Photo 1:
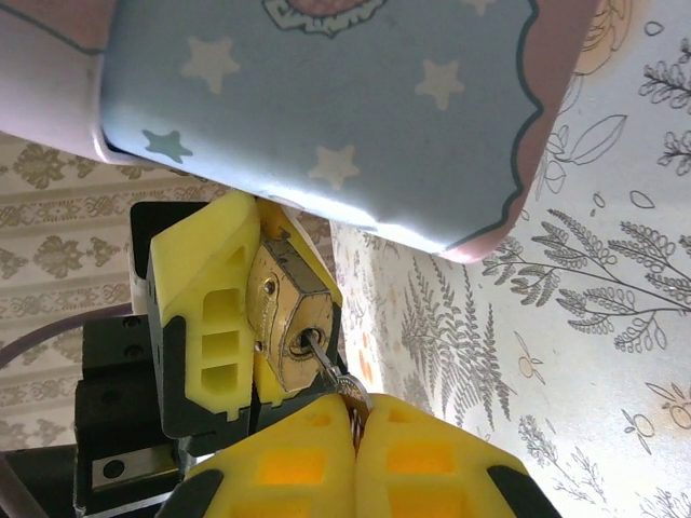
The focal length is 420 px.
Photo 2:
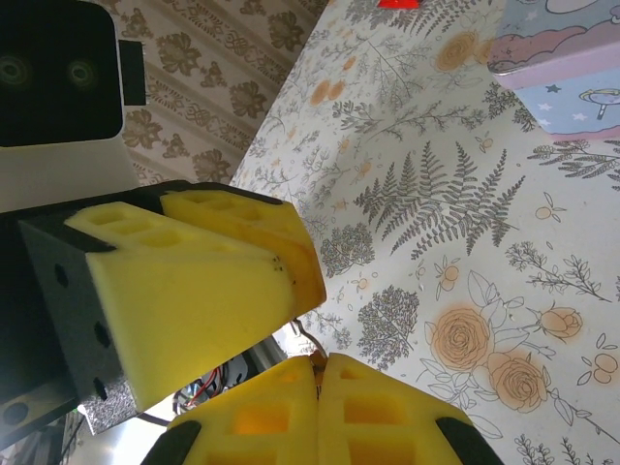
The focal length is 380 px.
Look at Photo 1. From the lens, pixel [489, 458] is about 6 centimeters away.
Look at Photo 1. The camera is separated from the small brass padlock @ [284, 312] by 10 centimeters.
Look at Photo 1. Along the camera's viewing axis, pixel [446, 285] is 23 centimeters out.
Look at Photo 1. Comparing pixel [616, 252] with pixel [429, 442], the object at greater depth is pixel [616, 252].
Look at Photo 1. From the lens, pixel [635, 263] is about 10 centimeters away.
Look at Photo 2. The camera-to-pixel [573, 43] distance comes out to 17 centimeters.
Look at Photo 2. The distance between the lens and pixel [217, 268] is 8 centimeters.
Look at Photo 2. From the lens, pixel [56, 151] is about 12 centimeters away.
